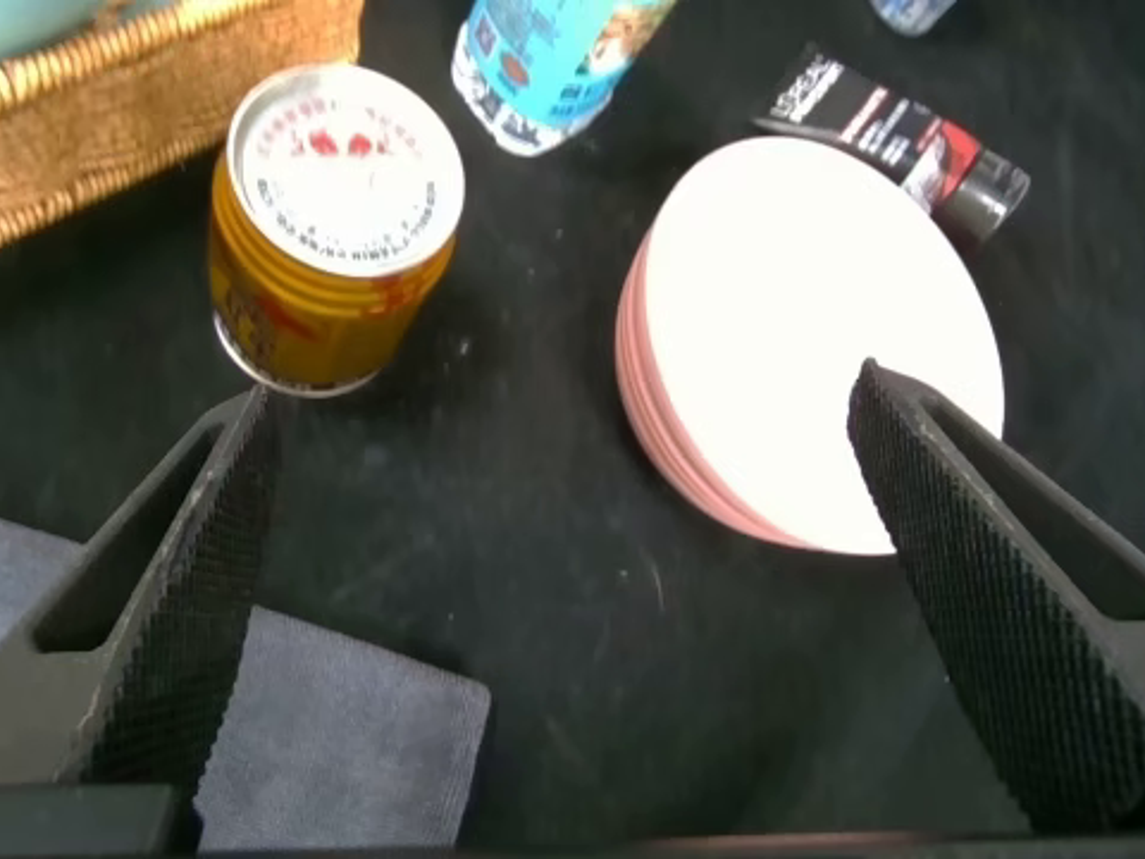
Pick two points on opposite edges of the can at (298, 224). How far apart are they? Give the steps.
Actual span ≈ 5.9 cm
Opposite edges: (214, 208), (448, 255)
Span in pixels = sqrt((448 - 214)^2 + (255 - 208)^2) = 239 px
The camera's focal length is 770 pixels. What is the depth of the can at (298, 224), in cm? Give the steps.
Distance from the camera = focal length * actual span / span in pixels = 770 * 5.9 / 239 = 19.0 cm
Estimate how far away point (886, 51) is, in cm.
42.0
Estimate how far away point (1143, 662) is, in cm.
7.0
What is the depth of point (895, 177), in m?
0.361
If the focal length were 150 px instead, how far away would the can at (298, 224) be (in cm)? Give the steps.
Distance from the camera = focal length * actual span / span in pixels = 150 * 5.9 / 239 = 3.7 cm
